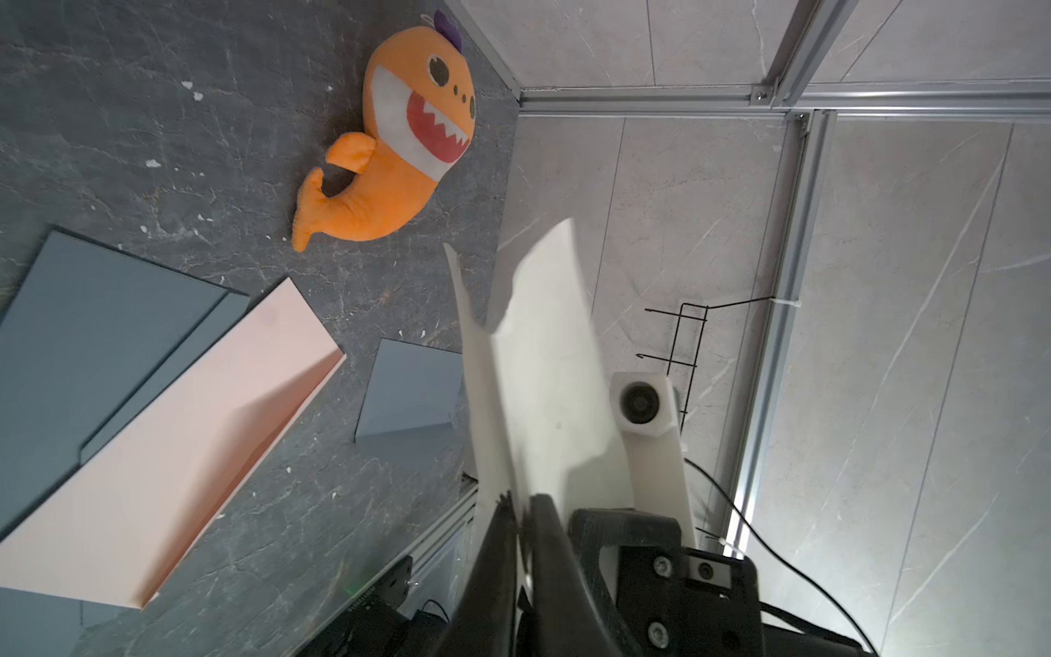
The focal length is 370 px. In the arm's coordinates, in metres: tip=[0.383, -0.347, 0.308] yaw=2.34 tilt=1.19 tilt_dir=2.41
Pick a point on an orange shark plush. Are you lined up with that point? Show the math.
Orange shark plush: pixel (414, 140)
Spot straight below the gripper: (25, 331)
Error right in the image ≈ 0.240 m
Error up in the image ≈ 0.090 m
Image right, in the arm's axes = (cos(yaw), sin(yaw)) = (cos(2.34), sin(2.34)) = (-0.696, 0.718)
Image up, in the arm's axes = (-sin(yaw), cos(yaw)) = (-0.718, -0.696)
Move = error right · image right + error up · image up = 0.240 · (-0.696, 0.718) + 0.090 · (-0.718, -0.696) = (-0.232, 0.110) m
Target = tip + move = (0.383, -0.347) + (-0.232, 0.110) = (0.151, -0.237) m
Length of the move = √((-0.232)² + 0.110²) = 0.257 m
Lined up (within 0.02 m)? 0.257 ≥ 0.02, so no
